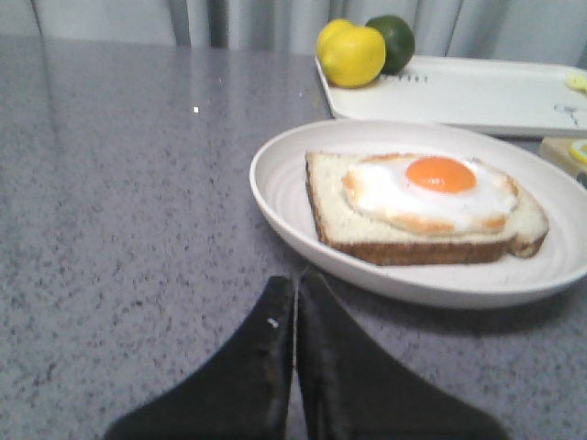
distant one of the sandwich located at (422, 206), the spot at pixel (276, 353): the sandwich located at (422, 206)
depth gap the spot at pixel (476, 232) vs the spot at pixel (282, 298): 13.5 centimetres
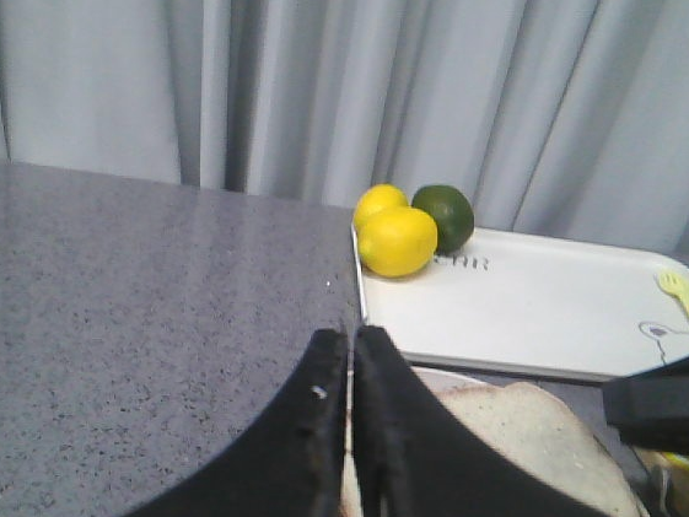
distant one of the bread located at (532, 431), the lime located at (445, 216): the lime
depth gap the spot at pixel (260, 243) vs the spot at pixel (452, 427): 50.9 centimetres
